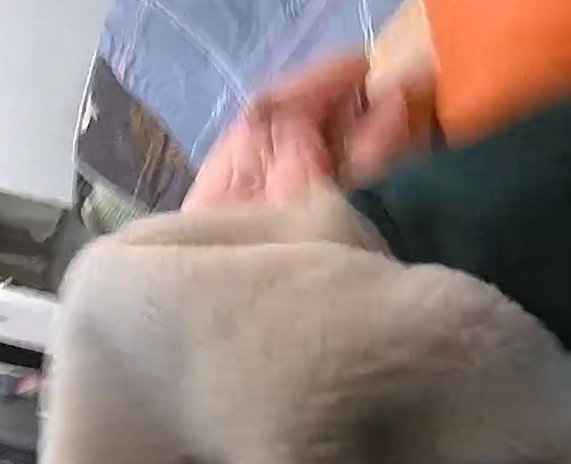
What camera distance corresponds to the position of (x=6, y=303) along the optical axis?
3.03m

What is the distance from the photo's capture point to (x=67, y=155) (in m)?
1.64

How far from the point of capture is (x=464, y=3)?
0.700 ft

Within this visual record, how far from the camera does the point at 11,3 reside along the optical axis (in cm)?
115.2

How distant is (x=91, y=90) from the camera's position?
1.26 m

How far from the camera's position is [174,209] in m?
1.43

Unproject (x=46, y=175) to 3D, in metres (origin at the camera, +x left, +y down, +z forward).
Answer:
(0.882, -0.240, 1.748)

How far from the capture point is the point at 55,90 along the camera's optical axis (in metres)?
1.40

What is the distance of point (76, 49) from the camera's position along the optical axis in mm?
1269

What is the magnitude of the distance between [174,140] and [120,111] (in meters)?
0.18

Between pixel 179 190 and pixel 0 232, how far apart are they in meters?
2.61

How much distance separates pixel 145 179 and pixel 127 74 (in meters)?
0.35

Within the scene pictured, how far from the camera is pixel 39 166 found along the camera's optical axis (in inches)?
67.09

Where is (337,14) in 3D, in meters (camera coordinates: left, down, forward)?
(-0.075, -0.363, 0.793)

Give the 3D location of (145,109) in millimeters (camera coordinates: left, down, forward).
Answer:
(350, -313, 1223)

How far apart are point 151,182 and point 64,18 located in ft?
1.75
